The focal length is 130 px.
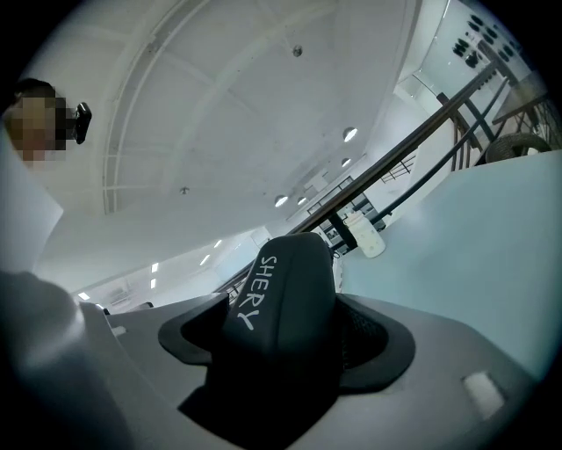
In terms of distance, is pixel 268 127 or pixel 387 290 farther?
pixel 268 127

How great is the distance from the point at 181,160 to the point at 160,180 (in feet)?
2.100

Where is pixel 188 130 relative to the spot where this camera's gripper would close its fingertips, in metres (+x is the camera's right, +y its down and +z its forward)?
(-1.731, -1.917, 1.781)

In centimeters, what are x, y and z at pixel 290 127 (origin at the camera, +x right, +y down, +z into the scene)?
(31.0, -309.4, 347.1)

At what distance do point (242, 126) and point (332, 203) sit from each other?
320.9 cm

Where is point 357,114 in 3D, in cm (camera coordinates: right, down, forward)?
(271.1, -397.6, 340.0)

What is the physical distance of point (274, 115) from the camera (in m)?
2.851

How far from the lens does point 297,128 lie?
3662mm

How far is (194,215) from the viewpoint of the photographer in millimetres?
3626

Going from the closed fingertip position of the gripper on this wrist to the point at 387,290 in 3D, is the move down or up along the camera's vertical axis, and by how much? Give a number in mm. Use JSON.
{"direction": "down", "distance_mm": 96}

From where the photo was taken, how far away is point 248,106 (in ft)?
7.410

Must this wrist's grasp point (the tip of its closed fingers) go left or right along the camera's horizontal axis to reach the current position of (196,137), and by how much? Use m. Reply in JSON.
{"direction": "left", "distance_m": 1.690}

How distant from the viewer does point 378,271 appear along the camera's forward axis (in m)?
0.340

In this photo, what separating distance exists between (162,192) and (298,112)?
13.558 ft

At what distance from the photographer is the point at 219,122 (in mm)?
2208

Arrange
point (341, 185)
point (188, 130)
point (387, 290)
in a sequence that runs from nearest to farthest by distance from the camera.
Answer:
point (387, 290) → point (188, 130) → point (341, 185)

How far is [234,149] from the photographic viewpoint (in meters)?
3.039

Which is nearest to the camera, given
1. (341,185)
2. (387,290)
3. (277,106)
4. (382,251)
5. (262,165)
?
(387,290)

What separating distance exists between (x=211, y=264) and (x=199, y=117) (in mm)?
8164

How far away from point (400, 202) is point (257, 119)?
138.32 inches

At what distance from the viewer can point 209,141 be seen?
7.886ft

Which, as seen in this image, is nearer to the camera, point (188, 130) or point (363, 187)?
point (363, 187)

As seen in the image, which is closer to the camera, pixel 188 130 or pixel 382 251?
pixel 382 251

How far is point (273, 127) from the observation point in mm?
3162

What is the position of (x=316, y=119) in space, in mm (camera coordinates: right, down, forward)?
(1214, -3645, 3612)

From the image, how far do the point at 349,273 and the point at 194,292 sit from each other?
9037 millimetres

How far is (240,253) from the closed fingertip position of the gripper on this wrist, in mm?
7582
